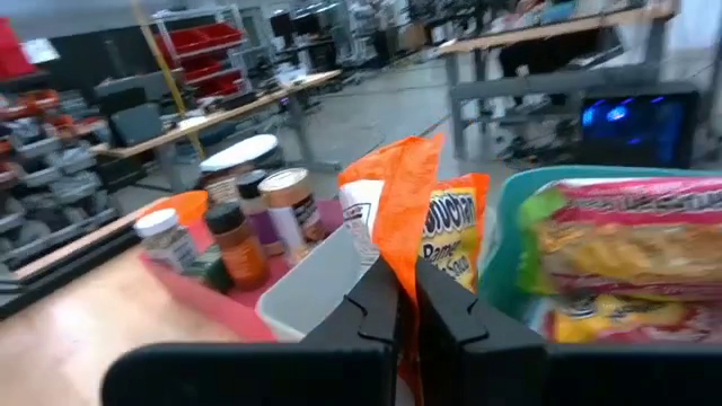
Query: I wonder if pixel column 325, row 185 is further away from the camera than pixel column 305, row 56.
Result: no
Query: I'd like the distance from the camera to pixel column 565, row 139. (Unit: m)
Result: 2.54 meters
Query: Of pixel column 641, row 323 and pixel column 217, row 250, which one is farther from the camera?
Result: pixel column 217, row 250
